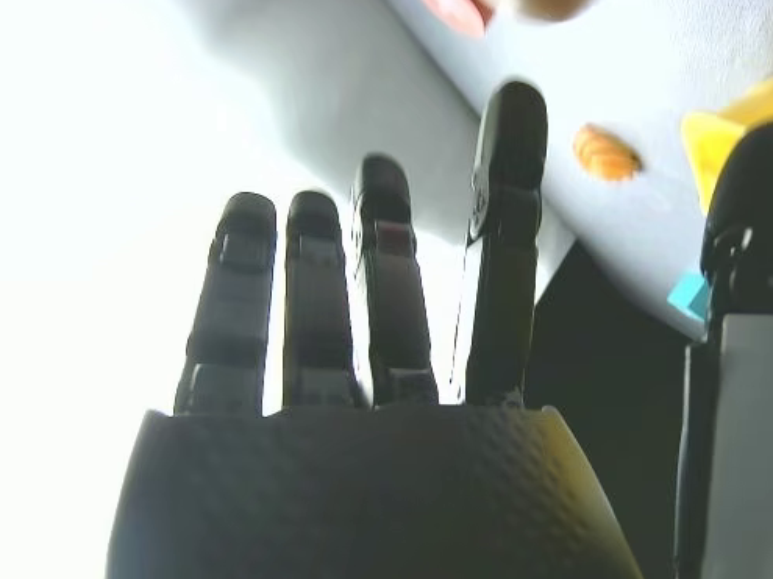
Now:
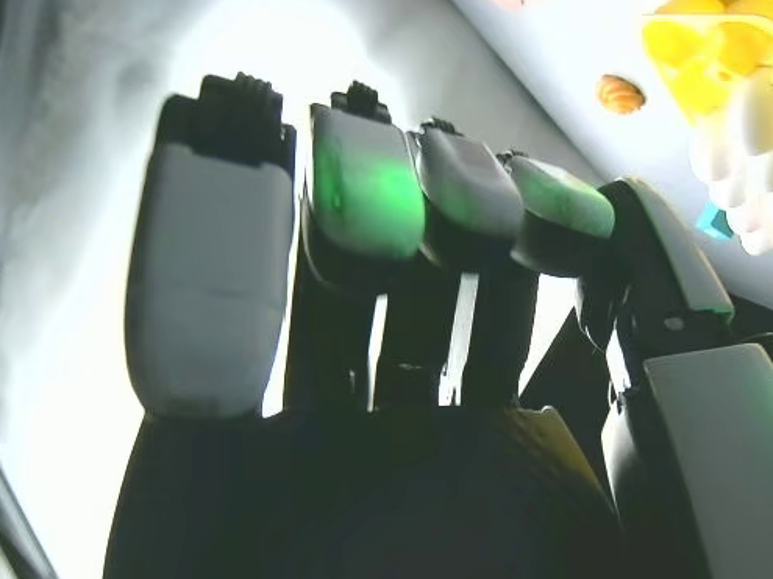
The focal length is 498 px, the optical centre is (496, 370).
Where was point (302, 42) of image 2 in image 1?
[61, 24]
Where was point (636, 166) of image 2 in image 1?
[608, 218]
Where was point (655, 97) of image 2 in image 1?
[659, 172]
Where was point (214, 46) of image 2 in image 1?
out of view
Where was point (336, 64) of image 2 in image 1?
[136, 65]
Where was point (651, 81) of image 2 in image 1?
[664, 155]
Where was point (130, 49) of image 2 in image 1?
out of view
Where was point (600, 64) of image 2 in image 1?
[585, 110]
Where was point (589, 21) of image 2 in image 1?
[580, 53]
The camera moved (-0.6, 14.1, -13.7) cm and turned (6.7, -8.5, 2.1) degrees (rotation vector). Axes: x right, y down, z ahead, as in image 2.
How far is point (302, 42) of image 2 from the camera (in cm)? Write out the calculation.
In image 1: (61, 24)
Lens distortion: too large to triangulate
Depth ~ 37.8 cm
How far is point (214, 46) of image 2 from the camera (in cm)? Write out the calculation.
In image 1: out of view, so can't triangulate
Depth ~ 35.7 cm
